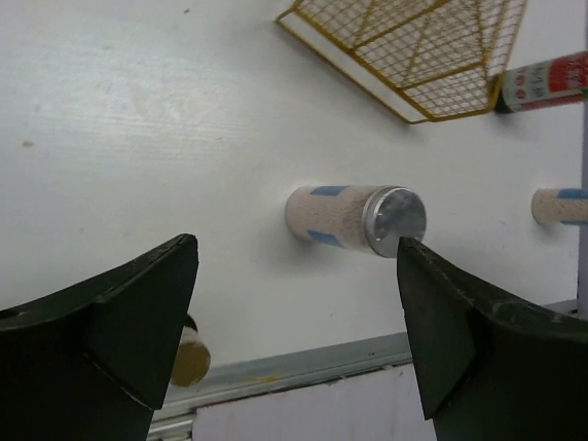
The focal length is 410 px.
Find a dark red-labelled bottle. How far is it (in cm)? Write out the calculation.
Position in the image: (564, 76)
Endpoints: (569, 55), (576, 101)
Size in pixels = √((576 − 569)² + (101 − 55)²) = 47 px
Physical size ≈ 5.9 cm
Depth = focal length × physical size / size in pixels = 410 × 5.9 / 47 = 51.5 cm
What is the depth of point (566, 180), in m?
0.72
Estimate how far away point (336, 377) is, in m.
0.47
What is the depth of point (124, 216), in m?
0.36
